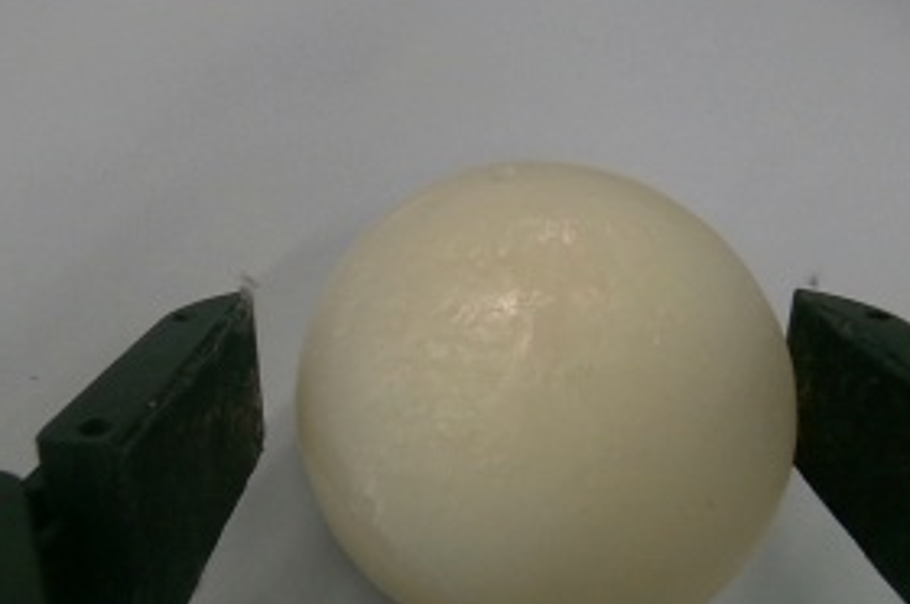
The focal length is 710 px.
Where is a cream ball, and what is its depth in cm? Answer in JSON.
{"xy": [547, 381], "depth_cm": 8.7}
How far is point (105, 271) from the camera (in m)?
0.131
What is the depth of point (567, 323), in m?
0.091
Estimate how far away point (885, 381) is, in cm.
7.7
